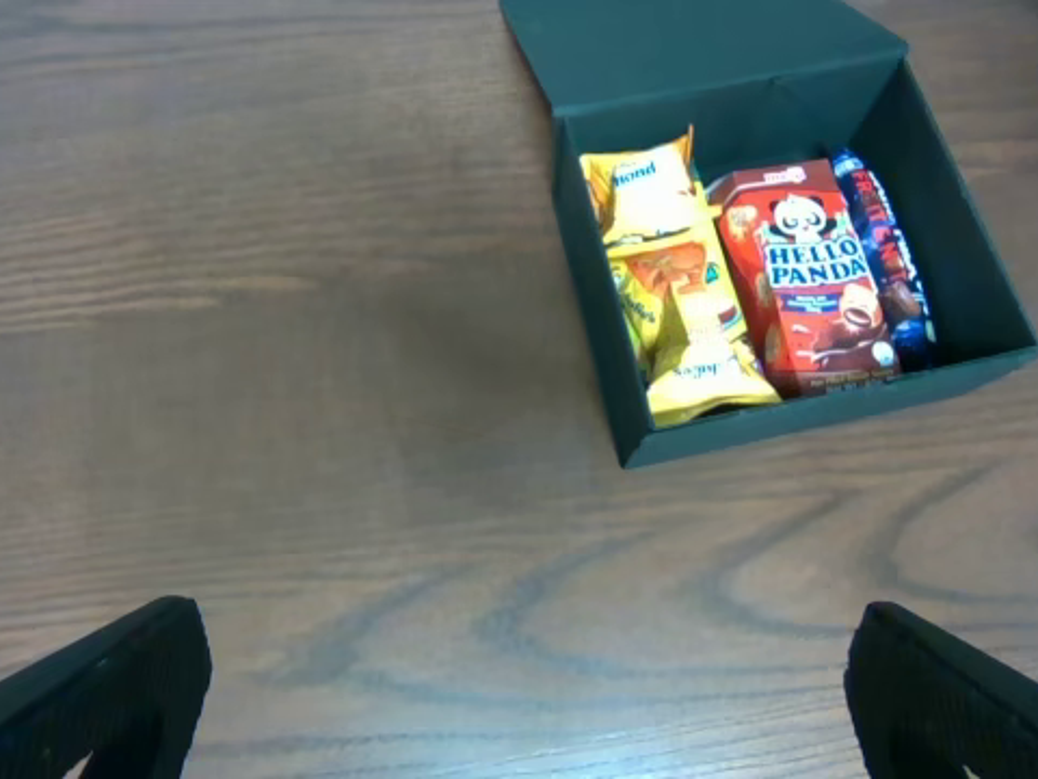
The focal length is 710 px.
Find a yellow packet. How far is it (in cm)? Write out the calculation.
Location: (649, 206)
Opposite edges: (637, 152), (658, 236)
Apparent size = sqrt((658 - 637)**2 + (236 - 152)**2) = 87 px
Real size ~ 4.7 cm
Distance = focal length * real size / apparent size = 710 * 4.7 / 87 = 38.4 cm
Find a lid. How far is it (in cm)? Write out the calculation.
Location: (615, 50)
Opposite edges: (526, 57), (900, 57)
Apparent size = 900 - 526 = 374 px
Real size ~ 20.8 cm
Distance = focal length * real size / apparent size = 710 * 20.8 / 374 = 39.5 cm
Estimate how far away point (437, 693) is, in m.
0.36
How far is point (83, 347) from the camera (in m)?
0.42
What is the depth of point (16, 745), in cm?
6.2
